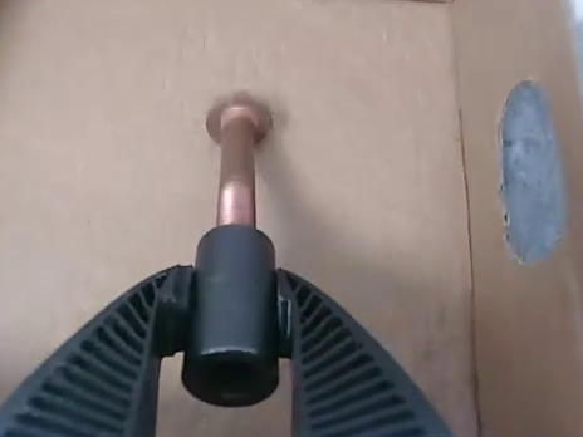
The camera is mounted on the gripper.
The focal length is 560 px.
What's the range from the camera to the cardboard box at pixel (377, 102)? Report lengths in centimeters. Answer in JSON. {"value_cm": 24.5}
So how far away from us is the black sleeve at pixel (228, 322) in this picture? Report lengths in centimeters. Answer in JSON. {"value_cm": 11.9}
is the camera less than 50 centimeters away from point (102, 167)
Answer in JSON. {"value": true}
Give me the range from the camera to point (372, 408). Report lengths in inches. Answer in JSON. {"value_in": 3.6}
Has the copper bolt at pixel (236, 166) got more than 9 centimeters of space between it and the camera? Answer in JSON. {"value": true}
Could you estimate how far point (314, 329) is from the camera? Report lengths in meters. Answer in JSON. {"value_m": 0.112}
